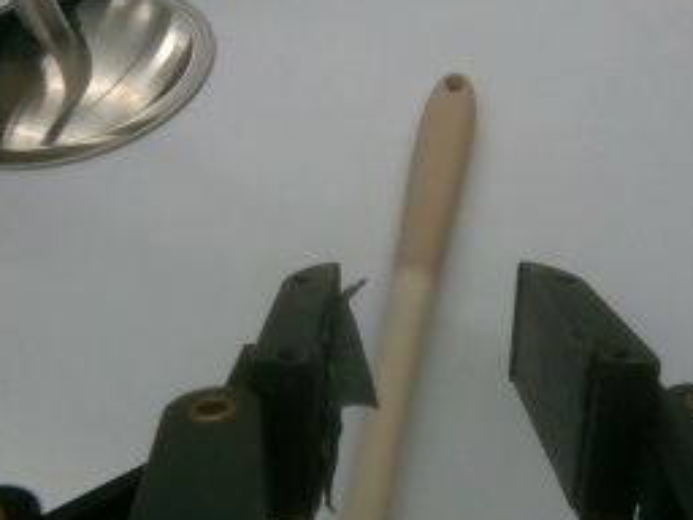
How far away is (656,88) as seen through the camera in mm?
275

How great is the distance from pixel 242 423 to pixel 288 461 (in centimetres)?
1.2

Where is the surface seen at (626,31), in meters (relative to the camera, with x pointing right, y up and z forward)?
(0.148, 0.120, 0.303)

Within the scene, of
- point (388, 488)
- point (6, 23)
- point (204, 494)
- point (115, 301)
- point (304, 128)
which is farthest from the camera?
point (6, 23)

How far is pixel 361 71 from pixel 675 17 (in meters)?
0.174

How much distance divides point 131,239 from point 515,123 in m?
0.173

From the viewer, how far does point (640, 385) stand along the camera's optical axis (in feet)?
0.228

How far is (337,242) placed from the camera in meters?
0.231

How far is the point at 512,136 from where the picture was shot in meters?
0.260

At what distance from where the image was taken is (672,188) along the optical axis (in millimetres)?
236

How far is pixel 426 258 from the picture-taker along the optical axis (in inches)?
8.42

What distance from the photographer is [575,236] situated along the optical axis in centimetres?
22.4

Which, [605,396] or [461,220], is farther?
[461,220]

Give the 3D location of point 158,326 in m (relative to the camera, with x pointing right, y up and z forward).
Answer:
(-0.067, -0.024, 0.214)

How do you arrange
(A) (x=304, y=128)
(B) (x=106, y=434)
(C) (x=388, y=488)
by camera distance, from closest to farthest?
(C) (x=388, y=488) < (B) (x=106, y=434) < (A) (x=304, y=128)

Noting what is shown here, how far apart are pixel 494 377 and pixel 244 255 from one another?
0.340ft

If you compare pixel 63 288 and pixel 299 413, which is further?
pixel 63 288

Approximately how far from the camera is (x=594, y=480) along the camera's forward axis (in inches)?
2.90

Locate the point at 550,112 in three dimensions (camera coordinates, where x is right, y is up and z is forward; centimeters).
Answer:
(9.5, 6.8, 26.9)

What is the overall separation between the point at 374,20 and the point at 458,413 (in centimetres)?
22.3

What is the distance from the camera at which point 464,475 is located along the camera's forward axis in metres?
0.175

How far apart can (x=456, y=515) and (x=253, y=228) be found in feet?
0.429

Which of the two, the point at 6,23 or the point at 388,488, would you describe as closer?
the point at 388,488
